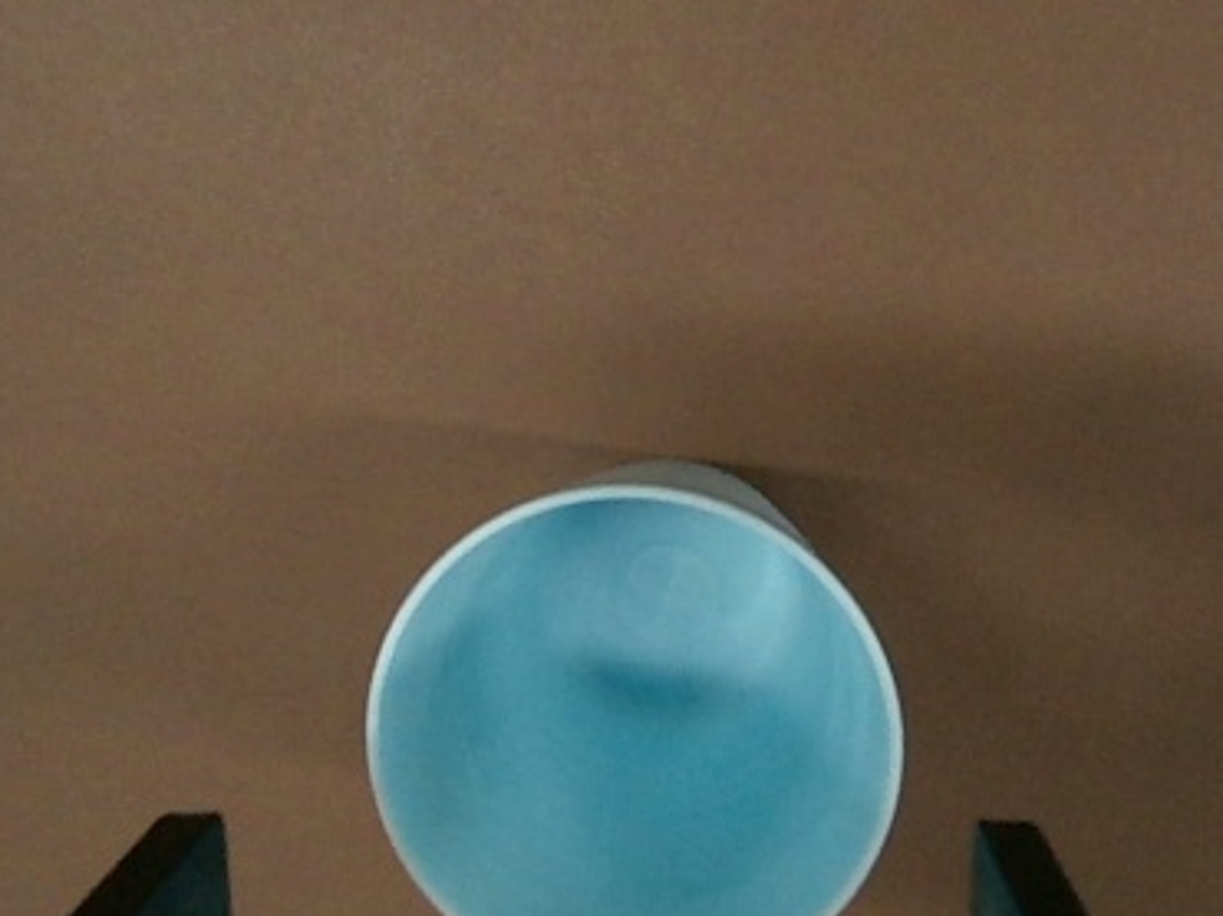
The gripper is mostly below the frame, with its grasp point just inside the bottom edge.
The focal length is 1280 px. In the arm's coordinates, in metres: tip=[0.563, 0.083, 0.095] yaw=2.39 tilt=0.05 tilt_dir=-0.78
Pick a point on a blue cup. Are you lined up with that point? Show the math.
Blue cup: pixel (637, 726)
Going straight down, the gripper lands at: (655, 678)
Gap right in the image ≈ -0.003 m
Gap up in the image ≈ -0.008 m
Image right, in the arm's axes = (cos(yaw), sin(yaw)) = (cos(2.39), sin(2.39)) = (-0.731, 0.683)
Image up, in the arm's axes = (-sin(yaw), cos(yaw)) = (-0.683, -0.731)
Move = gap right × image right + gap up × image up = -0.003 × (-0.731, 0.683) + (-0.008) × (-0.683, -0.731) = (0.008, 0.004) m
New position = tip + move = (0.563, 0.083) + (0.008, 0.004) = (0.571, 0.087) m
Length of the move = √(0.008² + 0.004²) = 0.009 m
Lined up (within 0.02 m)? 0.009 < 0.02, so yes
